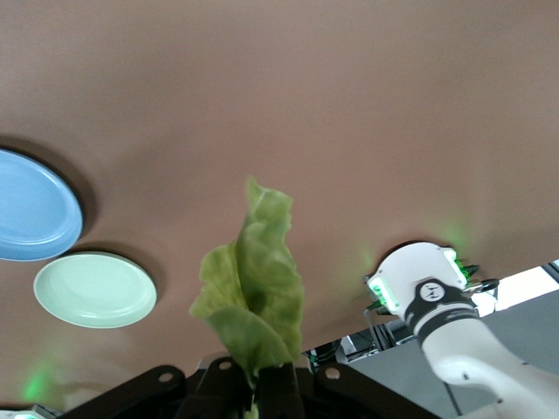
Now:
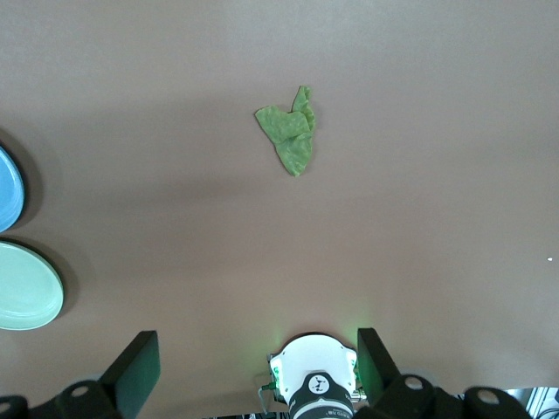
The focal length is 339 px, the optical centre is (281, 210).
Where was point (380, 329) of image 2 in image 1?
[473, 218]
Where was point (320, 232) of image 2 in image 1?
[393, 138]
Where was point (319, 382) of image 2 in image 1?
[431, 290]
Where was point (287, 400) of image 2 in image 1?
[400, 313]
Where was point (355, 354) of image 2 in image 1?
[453, 251]
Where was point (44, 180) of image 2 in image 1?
[89, 179]
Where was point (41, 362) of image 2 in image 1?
[156, 344]
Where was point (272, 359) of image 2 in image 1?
[369, 279]
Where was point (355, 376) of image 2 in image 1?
[462, 272]
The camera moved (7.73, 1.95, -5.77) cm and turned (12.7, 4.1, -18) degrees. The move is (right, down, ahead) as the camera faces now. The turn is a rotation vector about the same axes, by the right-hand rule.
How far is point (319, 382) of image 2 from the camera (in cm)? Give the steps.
Same point in image 1: (431, 290)
Lens distortion: small
Without the rotation = (431, 290) rotated by (-12.7, -4.1, 18) degrees = (370, 414)
Disparity in x = 370 − 319 = 51 px
Pixels from centre = 370 − 281 = 89 px
Depth = (focal length × move right − pixels from centre × move ahead) / disparity = (339 × 7.73 − 89 × (-5.77)) / 51 = (2620.47 − (-513.53)) / 51 = 3134 / 51 = 61.5 cm
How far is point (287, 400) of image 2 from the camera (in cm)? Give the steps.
Same point in image 1: (400, 313)
Lens distortion: small
Without the rotation = (400, 313) rotated by (-12.7, -4.1, 18) degrees = (332, 431)
Disparity in x = 332 − 287 = 45 px
Pixels from centre = 332 − 281 = 51 px
Depth = (focal length × move right − pixels from centre × move ahead) / disparity = (339 × 7.73 − 51 × (-5.77)) / 45 = (2620.47 − (-294.27)) / 45 = 2914.74 / 45 = 64.8 cm
